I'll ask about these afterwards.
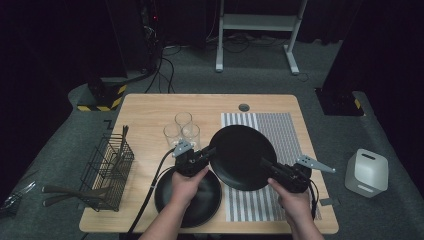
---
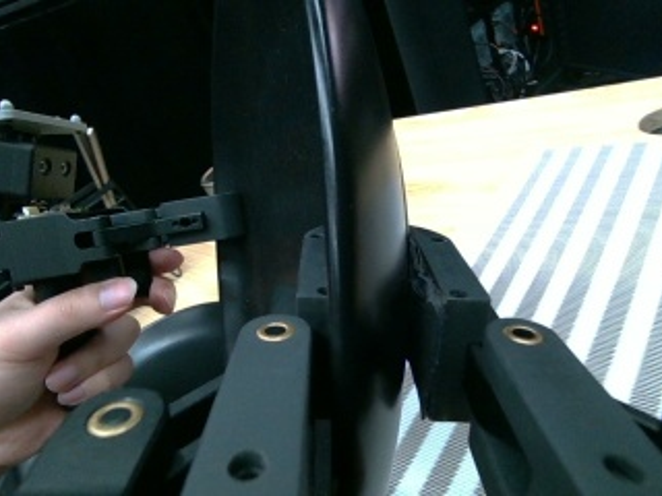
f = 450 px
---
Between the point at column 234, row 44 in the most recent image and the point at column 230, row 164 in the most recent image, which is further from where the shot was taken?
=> point at column 230, row 164 in the most recent image
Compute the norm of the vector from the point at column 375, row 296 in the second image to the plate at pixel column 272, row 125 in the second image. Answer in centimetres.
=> 13.6
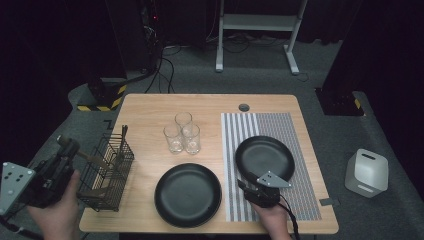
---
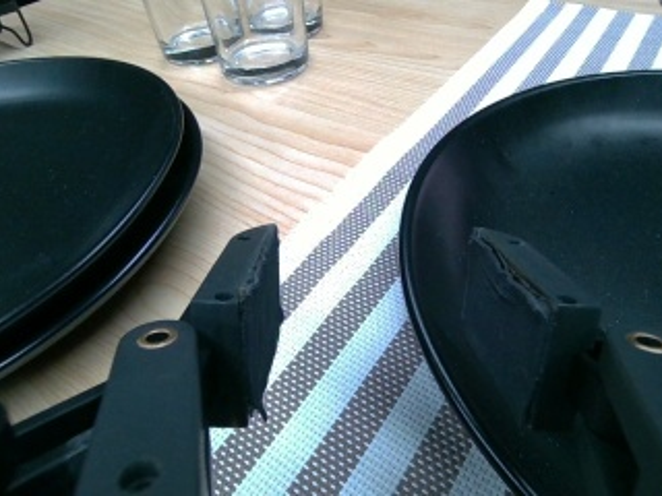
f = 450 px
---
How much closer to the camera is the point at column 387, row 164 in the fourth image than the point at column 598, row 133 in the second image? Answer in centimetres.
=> 17.3
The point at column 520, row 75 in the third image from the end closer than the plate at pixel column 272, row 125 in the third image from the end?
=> no
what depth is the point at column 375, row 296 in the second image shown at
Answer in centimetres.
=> 7.4
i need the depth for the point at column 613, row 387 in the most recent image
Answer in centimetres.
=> 6.3
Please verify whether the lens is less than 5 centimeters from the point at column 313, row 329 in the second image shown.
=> no
